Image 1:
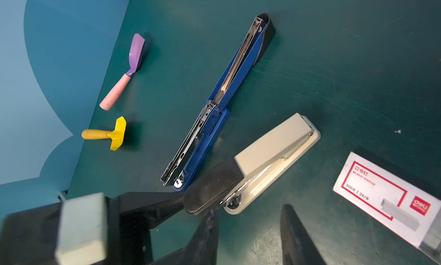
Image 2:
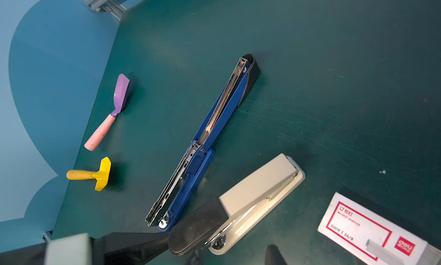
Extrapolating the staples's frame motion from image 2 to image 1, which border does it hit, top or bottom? top
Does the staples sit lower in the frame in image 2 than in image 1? yes
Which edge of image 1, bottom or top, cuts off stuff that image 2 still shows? top
